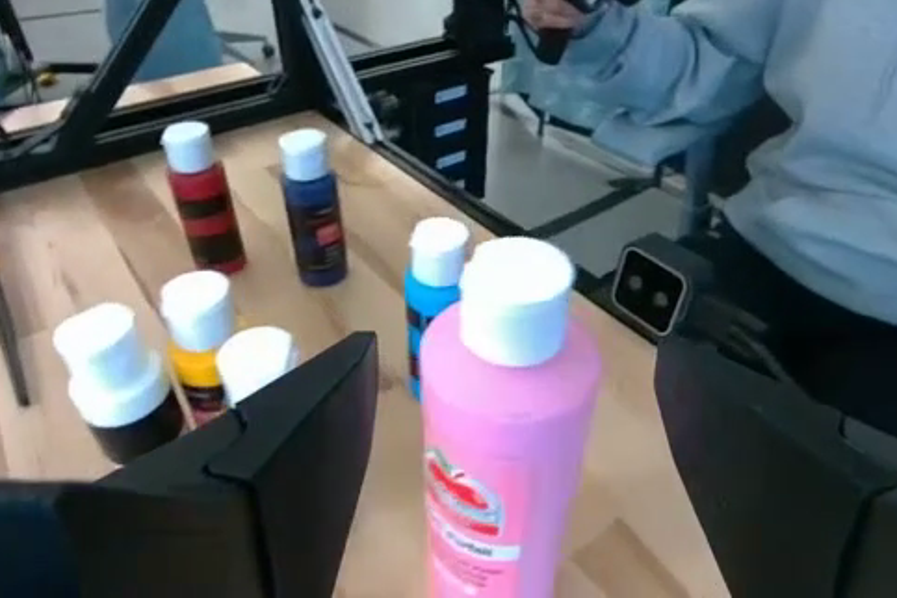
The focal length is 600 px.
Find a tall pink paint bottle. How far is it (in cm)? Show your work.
Position in the image: (502, 431)
Endpoints: (422, 416), (589, 416)
Apparent span = 589 - 422 = 167 px
Actual span ≈ 4.5 cm
Distance = focal length × actual span / apparent span = 600 × 4.5 / 167 = 16.2 cm
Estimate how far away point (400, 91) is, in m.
0.67
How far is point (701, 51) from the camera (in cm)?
66.8
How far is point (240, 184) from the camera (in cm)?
50.4
